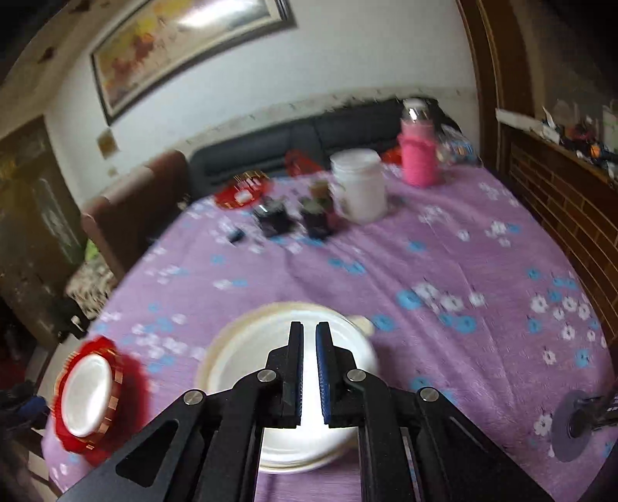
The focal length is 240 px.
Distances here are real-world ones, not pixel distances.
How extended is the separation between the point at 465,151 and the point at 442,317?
1016 mm

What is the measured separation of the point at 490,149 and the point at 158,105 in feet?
8.017

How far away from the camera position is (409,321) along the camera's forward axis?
233mm

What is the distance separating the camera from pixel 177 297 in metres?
0.363

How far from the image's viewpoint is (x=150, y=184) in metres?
1.289

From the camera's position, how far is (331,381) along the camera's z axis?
0.074 meters

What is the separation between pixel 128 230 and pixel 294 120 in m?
1.259

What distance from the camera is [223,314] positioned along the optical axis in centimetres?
30.9

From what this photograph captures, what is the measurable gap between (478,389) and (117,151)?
9.144 feet

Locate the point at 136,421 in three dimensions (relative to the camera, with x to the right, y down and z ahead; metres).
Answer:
(-0.213, 0.196, 0.194)

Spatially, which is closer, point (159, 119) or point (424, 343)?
point (424, 343)

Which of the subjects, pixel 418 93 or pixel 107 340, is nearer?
pixel 107 340

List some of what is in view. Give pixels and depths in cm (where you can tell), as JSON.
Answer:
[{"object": "tabletop", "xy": [463, 270], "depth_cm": 26.0}, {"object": "cream bowl", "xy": [360, 323]}]

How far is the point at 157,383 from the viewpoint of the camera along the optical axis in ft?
0.784

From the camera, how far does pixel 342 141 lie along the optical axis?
123.9cm

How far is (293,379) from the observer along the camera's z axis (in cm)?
7.7

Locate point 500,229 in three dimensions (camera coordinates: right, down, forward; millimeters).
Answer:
(318, -61, 287)

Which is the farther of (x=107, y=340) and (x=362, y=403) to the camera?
(x=107, y=340)
